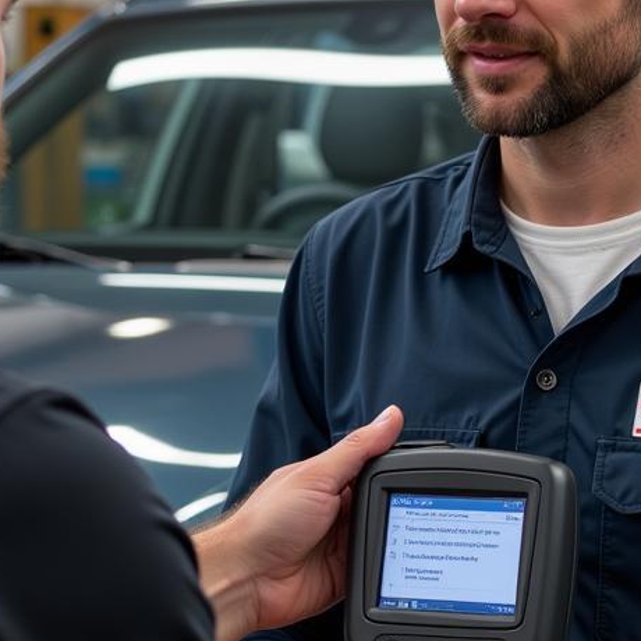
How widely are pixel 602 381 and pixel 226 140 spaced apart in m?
2.09

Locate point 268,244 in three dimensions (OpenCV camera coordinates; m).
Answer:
(-0.09, -0.13, 3.65)

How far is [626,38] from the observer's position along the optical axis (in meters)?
1.99

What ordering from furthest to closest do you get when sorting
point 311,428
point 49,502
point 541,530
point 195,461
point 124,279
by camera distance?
1. point 124,279
2. point 195,461
3. point 311,428
4. point 541,530
5. point 49,502

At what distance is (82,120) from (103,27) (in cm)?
21

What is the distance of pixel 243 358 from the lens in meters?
2.88

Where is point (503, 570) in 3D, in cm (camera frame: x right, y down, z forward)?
(15, 21, 174)

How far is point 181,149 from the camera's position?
3963mm

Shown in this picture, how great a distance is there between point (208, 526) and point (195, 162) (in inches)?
83.1

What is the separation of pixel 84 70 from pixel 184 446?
1.47m

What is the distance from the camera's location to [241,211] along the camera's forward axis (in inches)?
153

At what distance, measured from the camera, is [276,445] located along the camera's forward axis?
2069 mm

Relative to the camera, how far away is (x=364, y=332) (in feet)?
6.61

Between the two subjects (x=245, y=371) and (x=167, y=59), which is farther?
(x=167, y=59)

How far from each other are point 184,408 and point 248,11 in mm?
1378

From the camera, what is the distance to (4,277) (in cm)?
340

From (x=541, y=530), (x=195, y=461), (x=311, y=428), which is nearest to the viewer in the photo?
(x=541, y=530)

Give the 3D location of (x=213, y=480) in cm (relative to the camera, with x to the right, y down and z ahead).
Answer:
(-13, 19, 250)

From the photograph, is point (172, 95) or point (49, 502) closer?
point (49, 502)

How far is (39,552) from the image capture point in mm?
1126

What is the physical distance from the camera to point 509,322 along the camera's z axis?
1944 mm

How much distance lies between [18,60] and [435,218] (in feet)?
45.2

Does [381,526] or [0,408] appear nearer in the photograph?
[0,408]
